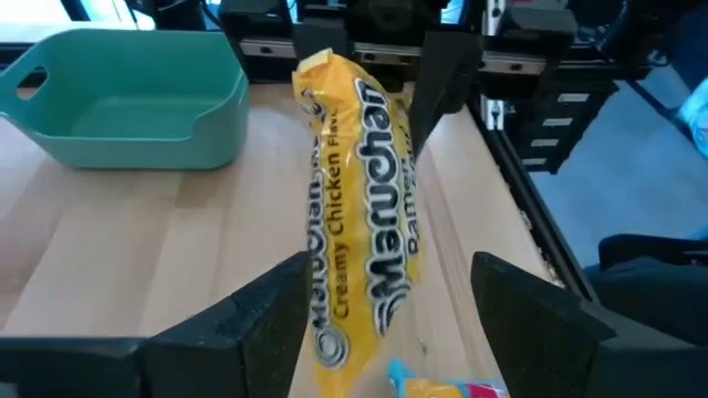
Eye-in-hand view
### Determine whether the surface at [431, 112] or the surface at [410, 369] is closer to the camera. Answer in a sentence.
In this photo, of the surface at [431, 112] and the surface at [410, 369], the one closer to the camera is the surface at [431, 112].

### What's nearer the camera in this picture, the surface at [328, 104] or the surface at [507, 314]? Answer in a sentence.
Between the surface at [507, 314] and the surface at [328, 104], the nearer to the camera turns out to be the surface at [507, 314].

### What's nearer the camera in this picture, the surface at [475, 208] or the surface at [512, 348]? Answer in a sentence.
Between the surface at [512, 348] and the surface at [475, 208], the nearer to the camera turns out to be the surface at [512, 348].

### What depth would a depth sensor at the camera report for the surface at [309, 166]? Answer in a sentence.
The surface at [309, 166] sits 37.7 centimeters from the camera.

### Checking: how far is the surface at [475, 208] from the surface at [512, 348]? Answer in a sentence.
Measured in 3D, the distance from the surface at [475, 208] to the surface at [512, 348] is 28.5 centimeters.

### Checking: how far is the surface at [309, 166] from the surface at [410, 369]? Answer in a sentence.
The surface at [410, 369] lies at a distance from the surface at [309, 166] of about 21.8 centimeters.

